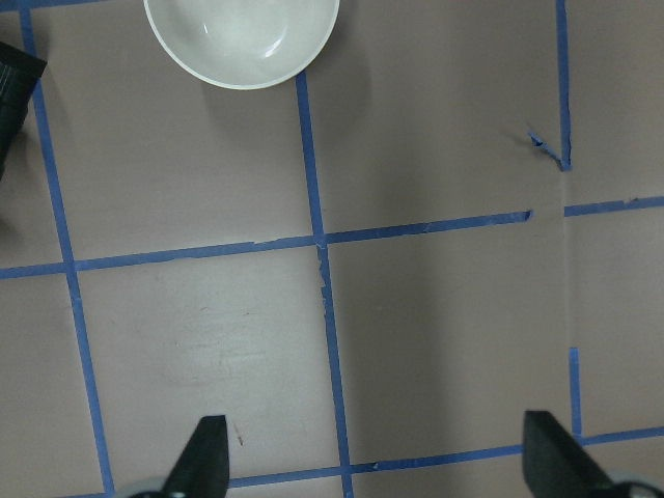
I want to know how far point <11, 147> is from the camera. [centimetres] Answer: Point <11, 147> sits about 44.0 cm away.
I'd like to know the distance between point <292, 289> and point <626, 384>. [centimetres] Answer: It comes to 35.3 cm.
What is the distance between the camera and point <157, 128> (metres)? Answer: The camera is 0.442 m from point <157, 128>.
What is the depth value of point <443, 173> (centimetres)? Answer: It's 45.5 cm away.
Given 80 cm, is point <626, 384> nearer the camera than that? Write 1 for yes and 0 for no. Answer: 1
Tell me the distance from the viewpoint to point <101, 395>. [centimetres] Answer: Estimated at 47.4 cm.
